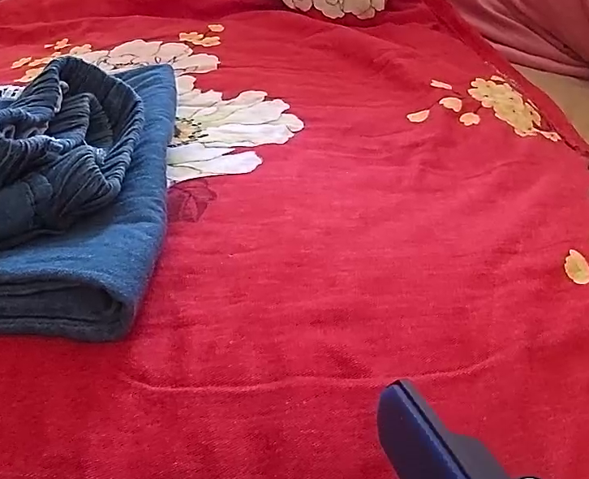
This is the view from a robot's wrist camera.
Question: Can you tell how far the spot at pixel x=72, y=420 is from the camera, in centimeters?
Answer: 13.9 cm

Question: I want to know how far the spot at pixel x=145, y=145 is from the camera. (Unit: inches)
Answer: 9.4 in

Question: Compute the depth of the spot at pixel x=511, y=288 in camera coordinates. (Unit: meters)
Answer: 0.192 m

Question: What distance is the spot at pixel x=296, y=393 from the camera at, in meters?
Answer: 0.153 m

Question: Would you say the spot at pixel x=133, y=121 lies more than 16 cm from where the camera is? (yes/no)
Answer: yes

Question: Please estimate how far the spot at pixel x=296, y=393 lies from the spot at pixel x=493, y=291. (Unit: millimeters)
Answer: 93 mm

